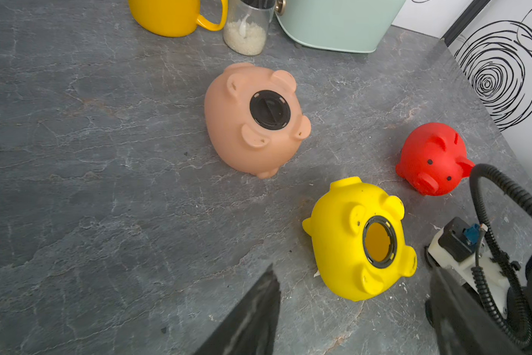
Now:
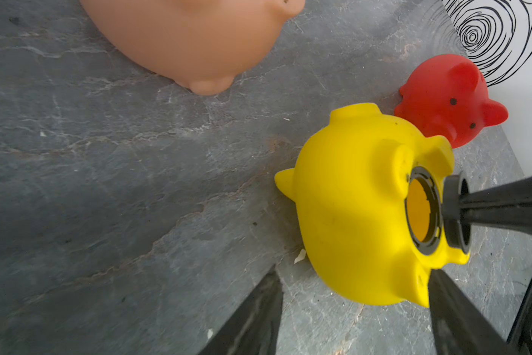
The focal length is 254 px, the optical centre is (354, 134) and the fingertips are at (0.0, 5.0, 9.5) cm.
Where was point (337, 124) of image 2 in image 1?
[333, 191]
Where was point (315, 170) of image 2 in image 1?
[317, 219]
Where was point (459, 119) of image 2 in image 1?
[437, 174]
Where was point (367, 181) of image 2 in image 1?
[340, 226]
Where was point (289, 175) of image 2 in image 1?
[308, 222]
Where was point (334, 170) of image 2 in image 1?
[324, 219]
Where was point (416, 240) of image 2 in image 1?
[372, 260]
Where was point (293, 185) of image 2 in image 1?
[310, 228]
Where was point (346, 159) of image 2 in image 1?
[330, 213]
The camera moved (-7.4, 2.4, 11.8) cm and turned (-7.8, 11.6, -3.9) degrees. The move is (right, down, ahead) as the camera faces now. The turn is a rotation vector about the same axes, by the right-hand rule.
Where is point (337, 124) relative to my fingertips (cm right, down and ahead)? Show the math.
Match in image 1: (333, 191)
Lens distortion: small
With the camera's turn undone = (333, 191) rotated by (7.8, -11.6, 3.9) degrees = (278, 154)
Disparity in x = 278 − 337 = -59 px
Pixels from centre = 278 − 354 = -76 px
Depth = (focal length × move right − pixels from centre × move ahead) / disparity = (254 × (-7.4) − (-76) × 11.8) / (-59) = (-1879.6 − (-896.8)) / (-59) = -982.8 / (-59) = 16.7 cm
Right of the camera = (x − centre x) × depth / focal length = (337 − 354) × 16.7 / 254 = -1.1 cm
Down from the camera = (y − centre y) × depth / focal length = (124 − 134) × 16.7 / 254 = -0.7 cm
From the fingertips = (right, down, depth) − fingertips = (-1.1, -0.7, 16.7) − (0.0, 5.0, 9.5) = (-1.1, -5.7, 7.2) cm
Between the fingers? no
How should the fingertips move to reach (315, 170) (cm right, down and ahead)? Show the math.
Match in image 1: (317, 219)
Lens distortion: small
With the camera's turn undone = (317, 219) rotated by (7.8, -11.6, 3.9) degrees = (260, 181)
Disparity in x = 260 − 315 = -55 px
Pixels from centre = 260 − 354 = -94 px
Depth = (focal length × move right − pixels from centre × move ahead) / disparity = (254 × (-7.4) − (-94) × 11.8) / (-55) = (-1879.6 − (-1109.2)) / (-55) = -770.4 / (-55) = 14.0 cm
Right of the camera ≈ -2.1 cm
Down from the camera ≈ 1.8 cm
From the fingertips = (right, down, depth) − fingertips = (-2.1, 1.8, 14.0) − (0.0, 5.0, 9.5) = (-2.1, -3.2, 4.5) cm
Between the fingers? no
